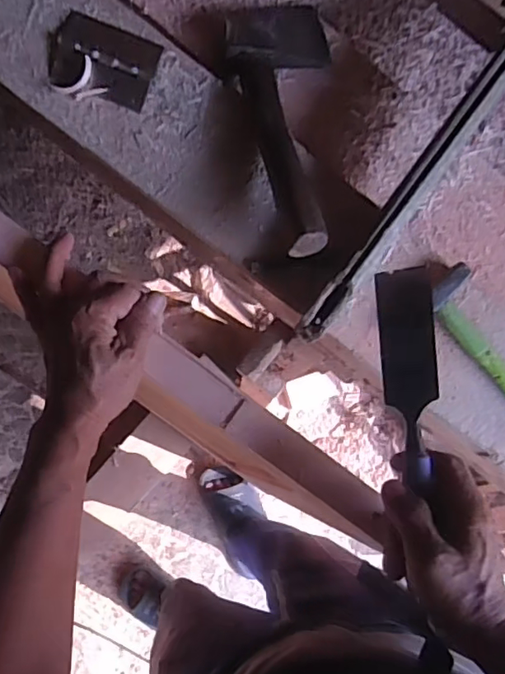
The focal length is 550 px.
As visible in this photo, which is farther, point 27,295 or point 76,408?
point 27,295

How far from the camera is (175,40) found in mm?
672

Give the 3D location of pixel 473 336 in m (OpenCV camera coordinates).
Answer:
(0.226, 0.011, 0.631)

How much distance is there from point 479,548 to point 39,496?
302mm

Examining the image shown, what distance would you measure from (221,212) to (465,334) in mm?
285

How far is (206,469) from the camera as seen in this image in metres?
1.233

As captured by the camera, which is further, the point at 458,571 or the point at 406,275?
the point at 406,275

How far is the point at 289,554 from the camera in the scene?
0.762 metres

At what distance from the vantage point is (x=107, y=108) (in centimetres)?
62.7

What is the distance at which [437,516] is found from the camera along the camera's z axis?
395mm

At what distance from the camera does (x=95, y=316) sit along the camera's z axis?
1.359 ft

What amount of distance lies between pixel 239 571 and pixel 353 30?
3.221 ft

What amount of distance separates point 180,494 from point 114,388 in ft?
2.916

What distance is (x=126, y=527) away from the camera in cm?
119.0

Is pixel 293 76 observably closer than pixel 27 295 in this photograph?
No

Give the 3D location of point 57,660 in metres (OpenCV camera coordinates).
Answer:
(-0.125, 0.208, 0.307)

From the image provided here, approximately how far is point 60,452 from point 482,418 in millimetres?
459

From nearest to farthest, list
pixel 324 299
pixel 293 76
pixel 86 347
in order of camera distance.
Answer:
1. pixel 86 347
2. pixel 324 299
3. pixel 293 76

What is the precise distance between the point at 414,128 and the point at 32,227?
2.770ft

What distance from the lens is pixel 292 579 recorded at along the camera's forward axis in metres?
0.692

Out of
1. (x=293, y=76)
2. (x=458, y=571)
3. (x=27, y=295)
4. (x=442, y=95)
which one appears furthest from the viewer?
(x=442, y=95)

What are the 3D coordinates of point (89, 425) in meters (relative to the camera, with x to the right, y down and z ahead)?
(-0.120, 0.066, 0.391)

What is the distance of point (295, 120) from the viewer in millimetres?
678
